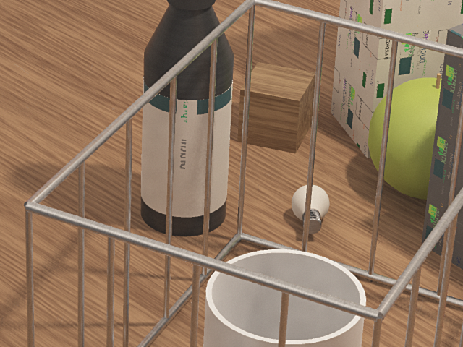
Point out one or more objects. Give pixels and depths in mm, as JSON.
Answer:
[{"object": "cube", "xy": [278, 107], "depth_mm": 1227}]

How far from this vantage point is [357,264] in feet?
3.71

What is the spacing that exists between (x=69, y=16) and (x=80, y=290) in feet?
1.62

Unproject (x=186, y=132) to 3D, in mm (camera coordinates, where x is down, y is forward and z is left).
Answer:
(-25, 1108, 28)

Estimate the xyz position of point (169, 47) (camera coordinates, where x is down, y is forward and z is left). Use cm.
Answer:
(-7.6, 108.8, 3.7)

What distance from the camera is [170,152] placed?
3.295ft

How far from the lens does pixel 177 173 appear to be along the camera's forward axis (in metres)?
1.12

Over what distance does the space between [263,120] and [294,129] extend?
0.89 inches

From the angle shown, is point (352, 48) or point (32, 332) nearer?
point (32, 332)

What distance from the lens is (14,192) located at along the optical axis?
1.19 meters

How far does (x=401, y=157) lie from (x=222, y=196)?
119mm

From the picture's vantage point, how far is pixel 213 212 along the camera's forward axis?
1.15 m

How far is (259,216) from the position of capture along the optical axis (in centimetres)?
117.3

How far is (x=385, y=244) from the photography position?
3.780 feet

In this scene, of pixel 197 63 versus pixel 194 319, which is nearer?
pixel 194 319

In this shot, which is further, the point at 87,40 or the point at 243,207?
the point at 87,40

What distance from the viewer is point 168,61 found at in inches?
42.85

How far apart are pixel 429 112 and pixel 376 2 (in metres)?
0.09
